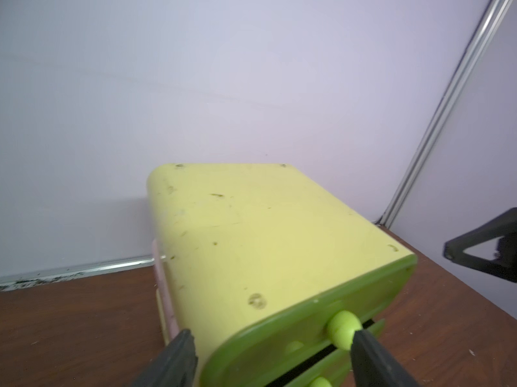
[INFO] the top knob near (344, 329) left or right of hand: Right.
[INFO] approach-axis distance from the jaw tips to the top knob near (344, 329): 32 mm.
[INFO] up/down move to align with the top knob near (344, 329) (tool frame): 44 mm down.
